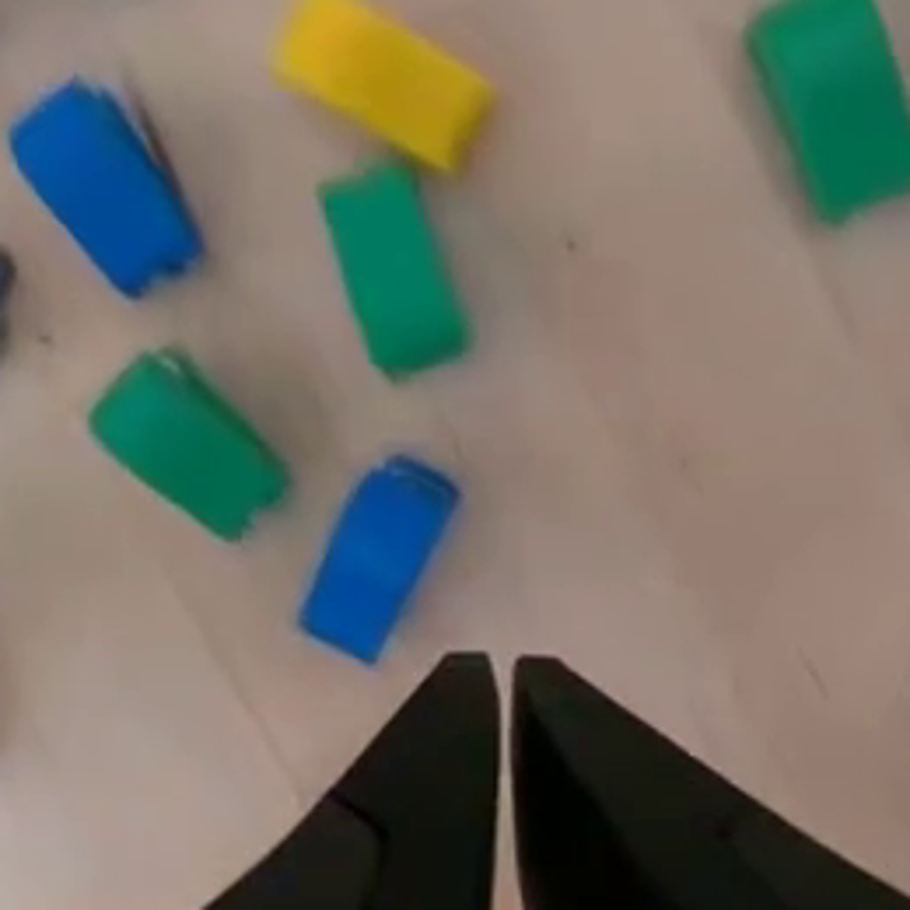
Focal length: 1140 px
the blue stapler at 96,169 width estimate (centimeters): 2.3
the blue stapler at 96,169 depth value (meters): 0.206
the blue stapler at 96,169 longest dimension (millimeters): 38
